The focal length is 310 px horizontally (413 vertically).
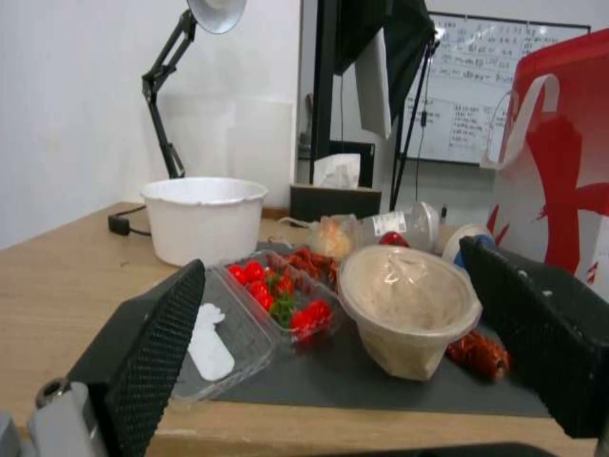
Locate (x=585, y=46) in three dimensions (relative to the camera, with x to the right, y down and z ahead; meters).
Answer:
(0.336, -0.170, 0.368)

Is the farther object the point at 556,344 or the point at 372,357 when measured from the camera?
the point at 372,357

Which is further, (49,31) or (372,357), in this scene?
(49,31)

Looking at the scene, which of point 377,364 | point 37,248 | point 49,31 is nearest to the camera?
point 377,364

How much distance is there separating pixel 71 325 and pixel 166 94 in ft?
1.920

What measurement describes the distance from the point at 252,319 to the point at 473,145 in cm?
281.9

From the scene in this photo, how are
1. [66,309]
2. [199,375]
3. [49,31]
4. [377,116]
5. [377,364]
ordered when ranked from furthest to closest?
[377,116] → [49,31] → [66,309] → [377,364] → [199,375]

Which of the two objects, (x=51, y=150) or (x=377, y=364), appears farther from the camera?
(x=51, y=150)

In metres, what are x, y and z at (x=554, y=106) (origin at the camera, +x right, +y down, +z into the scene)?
(0.334, -0.129, 0.412)

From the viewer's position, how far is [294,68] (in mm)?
800

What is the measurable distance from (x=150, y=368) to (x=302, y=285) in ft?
1.139

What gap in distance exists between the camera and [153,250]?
565mm

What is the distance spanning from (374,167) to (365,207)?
2209 mm

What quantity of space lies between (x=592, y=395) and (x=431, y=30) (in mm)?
1596

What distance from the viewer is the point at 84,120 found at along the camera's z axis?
0.813 meters

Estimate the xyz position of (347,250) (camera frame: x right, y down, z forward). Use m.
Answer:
(0.072, 0.022, 0.541)

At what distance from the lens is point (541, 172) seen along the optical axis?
1.428ft

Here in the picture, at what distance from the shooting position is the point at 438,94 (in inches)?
100.05

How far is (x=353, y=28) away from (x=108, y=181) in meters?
0.808

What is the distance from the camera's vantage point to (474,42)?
2.488m

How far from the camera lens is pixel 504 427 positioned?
262 mm

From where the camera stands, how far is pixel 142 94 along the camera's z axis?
0.804m

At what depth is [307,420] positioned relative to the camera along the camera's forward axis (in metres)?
0.258
